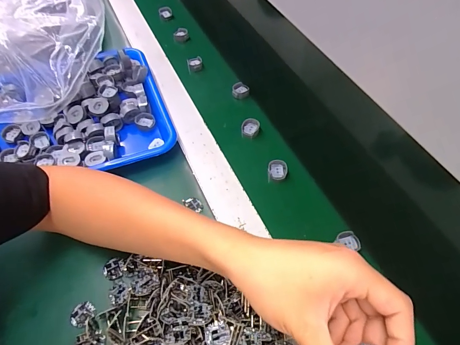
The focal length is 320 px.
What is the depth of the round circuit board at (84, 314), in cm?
32.5
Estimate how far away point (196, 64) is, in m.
0.576
